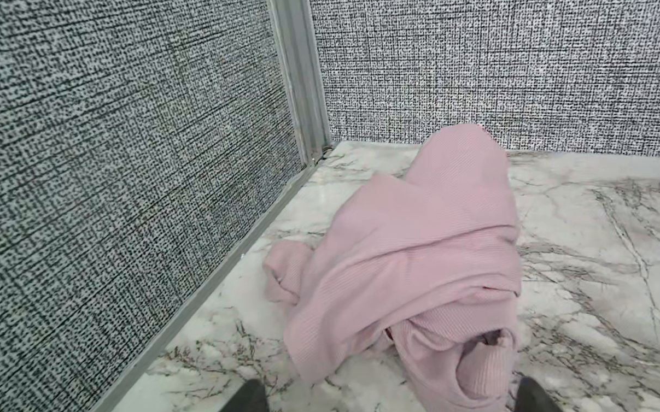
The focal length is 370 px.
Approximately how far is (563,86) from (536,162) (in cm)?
10.4

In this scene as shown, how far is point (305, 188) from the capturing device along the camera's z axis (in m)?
0.453

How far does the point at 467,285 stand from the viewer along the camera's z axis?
23.1 centimetres

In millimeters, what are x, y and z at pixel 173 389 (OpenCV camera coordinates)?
(-103, 116, 273)

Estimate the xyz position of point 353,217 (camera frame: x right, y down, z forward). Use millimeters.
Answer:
(19, 7, 261)

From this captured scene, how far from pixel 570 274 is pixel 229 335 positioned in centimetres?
27.5

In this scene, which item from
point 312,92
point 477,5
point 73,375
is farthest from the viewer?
point 312,92

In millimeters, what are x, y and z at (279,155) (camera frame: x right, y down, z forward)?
(-69, -70, 549)

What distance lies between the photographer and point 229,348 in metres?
0.291

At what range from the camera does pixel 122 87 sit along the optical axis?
0.332 meters

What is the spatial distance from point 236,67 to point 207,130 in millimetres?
87

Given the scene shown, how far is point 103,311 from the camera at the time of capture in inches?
13.34

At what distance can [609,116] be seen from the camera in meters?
0.416

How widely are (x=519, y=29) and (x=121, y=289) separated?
0.497 metres

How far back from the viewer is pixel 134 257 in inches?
14.13

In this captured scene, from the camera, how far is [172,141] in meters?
0.383

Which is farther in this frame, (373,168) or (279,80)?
(279,80)

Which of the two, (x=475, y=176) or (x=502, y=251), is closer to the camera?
(x=502, y=251)

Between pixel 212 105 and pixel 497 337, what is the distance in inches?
14.09

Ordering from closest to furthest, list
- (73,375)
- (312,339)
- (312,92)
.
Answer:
(312,339) < (73,375) < (312,92)

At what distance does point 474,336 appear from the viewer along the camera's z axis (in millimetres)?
218

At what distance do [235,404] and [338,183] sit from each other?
1.226ft

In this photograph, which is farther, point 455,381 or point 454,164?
point 454,164
